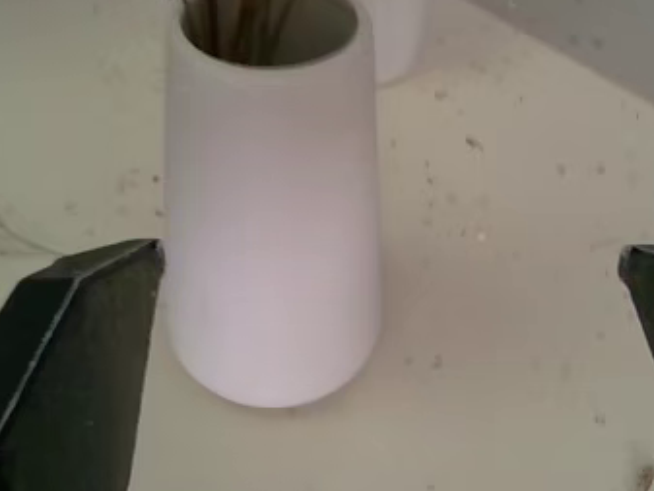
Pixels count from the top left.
- more remote of the surface at x=26, y=156 and the surface at x=313, y=435: The surface at x=26, y=156
- the surface at x=22, y=288 camera distance: 0.077 m
- farther of the surface at x=241, y=435 and the surface at x=226, y=92: The surface at x=241, y=435
- lens-to-surface at x=346, y=363 distance: 0.271 m
- the surface at x=311, y=177 distance from lens: 0.211 m
- line length the surface at x=241, y=435 to the surface at x=346, y=363: 0.044 m
- d(the surface at x=311, y=177, the surface at x=26, y=156): 0.207 m
